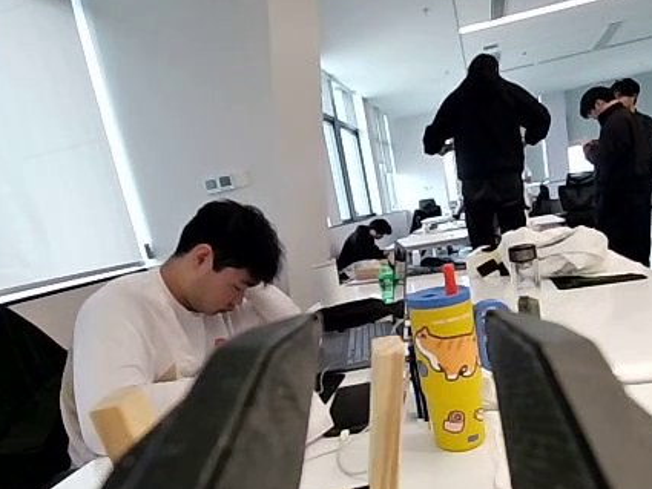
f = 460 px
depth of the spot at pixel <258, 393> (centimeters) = 6.7
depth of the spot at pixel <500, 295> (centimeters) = 134.6
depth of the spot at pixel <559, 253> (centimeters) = 134.3
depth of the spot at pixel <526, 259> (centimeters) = 99.3
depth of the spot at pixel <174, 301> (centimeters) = 112.2
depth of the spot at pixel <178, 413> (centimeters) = 6.4
